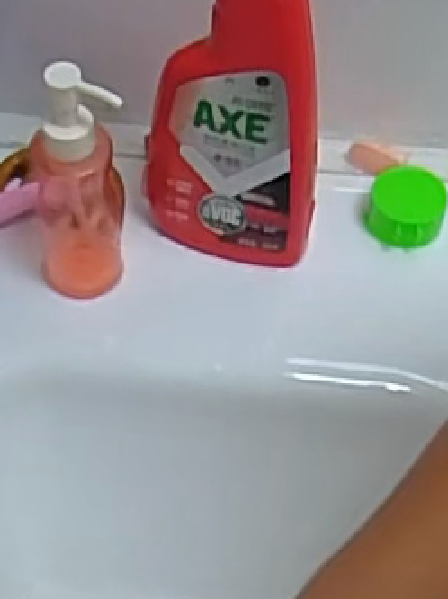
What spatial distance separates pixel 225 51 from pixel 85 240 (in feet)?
0.52

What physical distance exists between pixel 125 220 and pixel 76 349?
94 millimetres

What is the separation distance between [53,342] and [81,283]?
0.138ft

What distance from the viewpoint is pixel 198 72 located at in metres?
0.51

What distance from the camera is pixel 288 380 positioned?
1.937 feet

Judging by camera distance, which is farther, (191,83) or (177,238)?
(177,238)

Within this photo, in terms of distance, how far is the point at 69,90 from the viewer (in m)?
0.48

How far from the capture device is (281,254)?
24.07 inches

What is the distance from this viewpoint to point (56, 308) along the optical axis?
0.59 meters

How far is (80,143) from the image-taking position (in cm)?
50.2

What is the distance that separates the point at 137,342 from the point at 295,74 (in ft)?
0.59

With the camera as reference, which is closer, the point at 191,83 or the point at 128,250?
the point at 191,83

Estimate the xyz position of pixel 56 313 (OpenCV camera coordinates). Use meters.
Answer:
(-0.098, 0.008, 0.586)

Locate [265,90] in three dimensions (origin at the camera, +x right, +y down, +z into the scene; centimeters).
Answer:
(2.0, -10.5, 51.2)

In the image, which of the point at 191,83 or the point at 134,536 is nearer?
the point at 191,83

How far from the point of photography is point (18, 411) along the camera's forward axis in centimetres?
57.0

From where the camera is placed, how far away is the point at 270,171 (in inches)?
21.84

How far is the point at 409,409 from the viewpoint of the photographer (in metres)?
0.58

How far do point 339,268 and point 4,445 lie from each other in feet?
0.74

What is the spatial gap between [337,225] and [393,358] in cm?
9.0

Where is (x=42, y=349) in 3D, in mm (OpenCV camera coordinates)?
(-104, 29, 574)
